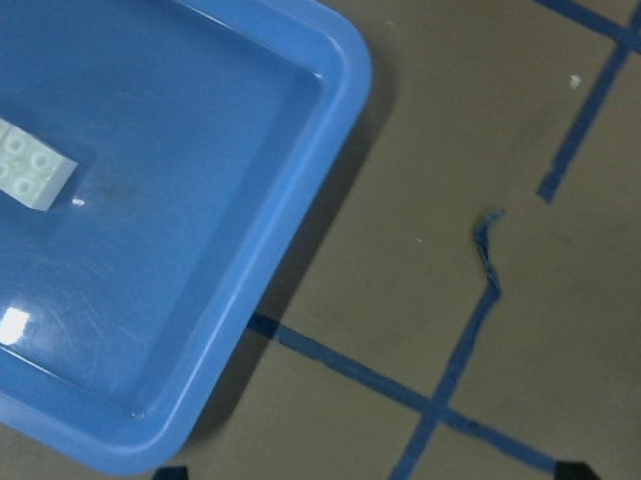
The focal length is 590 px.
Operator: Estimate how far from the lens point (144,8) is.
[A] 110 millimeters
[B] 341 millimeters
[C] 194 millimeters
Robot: B
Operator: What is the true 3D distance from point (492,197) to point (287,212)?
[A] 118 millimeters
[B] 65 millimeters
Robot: A
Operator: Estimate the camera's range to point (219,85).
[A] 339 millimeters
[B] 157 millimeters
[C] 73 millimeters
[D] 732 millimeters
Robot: A
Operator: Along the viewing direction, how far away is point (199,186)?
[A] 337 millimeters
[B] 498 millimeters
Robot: A
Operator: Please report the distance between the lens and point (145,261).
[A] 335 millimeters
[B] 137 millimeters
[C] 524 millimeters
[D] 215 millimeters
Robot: A
